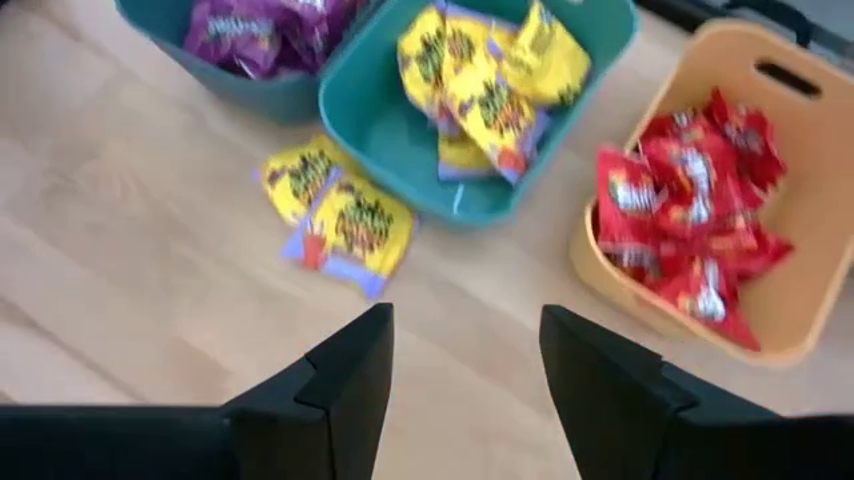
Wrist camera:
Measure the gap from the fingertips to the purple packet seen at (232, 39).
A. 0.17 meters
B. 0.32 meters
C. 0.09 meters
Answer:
B.
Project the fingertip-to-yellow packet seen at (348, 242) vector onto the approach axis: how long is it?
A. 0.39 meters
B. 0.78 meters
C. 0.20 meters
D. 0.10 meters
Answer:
C.
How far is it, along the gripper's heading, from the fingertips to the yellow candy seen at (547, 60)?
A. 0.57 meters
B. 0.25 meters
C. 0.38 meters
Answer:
B.
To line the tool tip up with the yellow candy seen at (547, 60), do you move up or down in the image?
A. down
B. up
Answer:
B.
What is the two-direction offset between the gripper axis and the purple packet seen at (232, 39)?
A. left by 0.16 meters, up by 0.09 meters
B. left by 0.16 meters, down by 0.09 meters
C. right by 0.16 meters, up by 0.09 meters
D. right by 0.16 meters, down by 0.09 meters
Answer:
A.
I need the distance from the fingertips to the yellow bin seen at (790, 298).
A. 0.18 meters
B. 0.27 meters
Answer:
B.
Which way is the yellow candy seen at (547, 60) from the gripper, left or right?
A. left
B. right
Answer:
B.
